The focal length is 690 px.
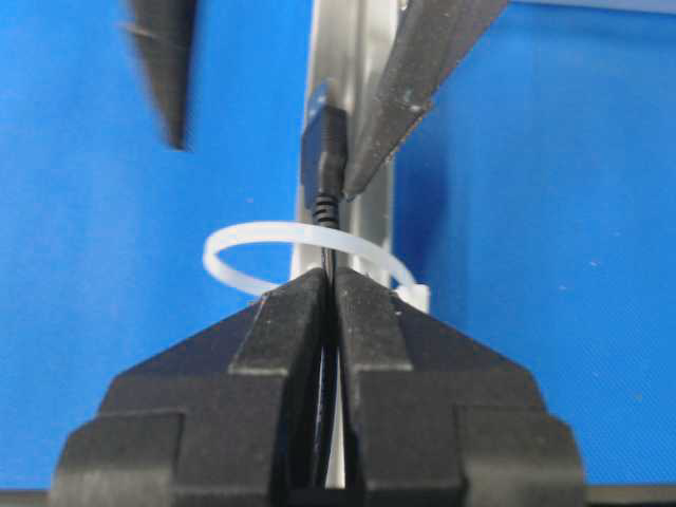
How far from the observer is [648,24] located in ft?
0.891

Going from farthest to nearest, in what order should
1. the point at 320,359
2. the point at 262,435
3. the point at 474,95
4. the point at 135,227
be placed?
the point at 474,95
the point at 135,227
the point at 320,359
the point at 262,435

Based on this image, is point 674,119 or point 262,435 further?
point 674,119

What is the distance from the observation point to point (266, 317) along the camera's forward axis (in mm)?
115

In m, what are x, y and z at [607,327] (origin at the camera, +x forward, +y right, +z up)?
(0.226, 0.090, -0.021)

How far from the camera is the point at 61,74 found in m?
0.261

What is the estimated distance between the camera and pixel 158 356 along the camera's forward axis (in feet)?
0.325

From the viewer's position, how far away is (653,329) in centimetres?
22.6

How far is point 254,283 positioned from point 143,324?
0.058 m

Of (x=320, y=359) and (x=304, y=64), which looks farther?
(x=304, y=64)

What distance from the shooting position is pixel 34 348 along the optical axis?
8.63 inches

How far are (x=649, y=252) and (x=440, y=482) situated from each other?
0.617ft

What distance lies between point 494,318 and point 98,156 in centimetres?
15.0

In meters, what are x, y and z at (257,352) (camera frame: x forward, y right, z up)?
(0.100, -0.011, -0.013)

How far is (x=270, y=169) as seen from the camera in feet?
0.809

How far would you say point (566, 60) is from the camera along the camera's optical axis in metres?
0.265

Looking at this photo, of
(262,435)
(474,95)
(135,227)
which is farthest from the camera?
(474,95)

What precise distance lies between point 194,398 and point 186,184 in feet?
0.553

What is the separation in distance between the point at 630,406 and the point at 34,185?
0.213m

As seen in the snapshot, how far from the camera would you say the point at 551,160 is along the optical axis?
249 millimetres

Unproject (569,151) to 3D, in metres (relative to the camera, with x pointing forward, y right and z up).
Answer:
(0.250, 0.086, 0.041)

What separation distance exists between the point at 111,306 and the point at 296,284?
0.356ft

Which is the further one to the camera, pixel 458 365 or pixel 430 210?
pixel 430 210
